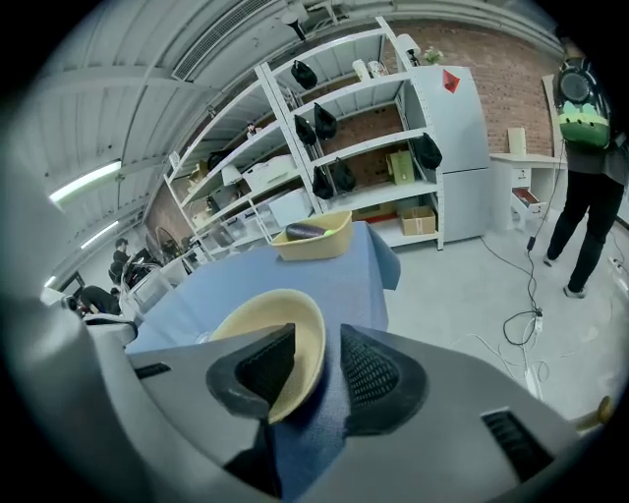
What's the distance from my viewpoint to pixel <418, 196>?
1.41 m
Need depth of pixel <443, 344> from the camera.
0.60 m
How far back from the lens is pixel <304, 145>?
1.00 m
When you look at this picture and think about how far things are from the camera, which would you say is nearer, pixel <370, 143> or pixel <396, 220>?
pixel <370, 143>
So how far is pixel <370, 143> from pixel <443, 344>?
1.36 m
Estimate the distance from the camera to pixel <260, 152>.
1.47 m
Tell me the distance between the camera and pixel <205, 195>.
1.87 m
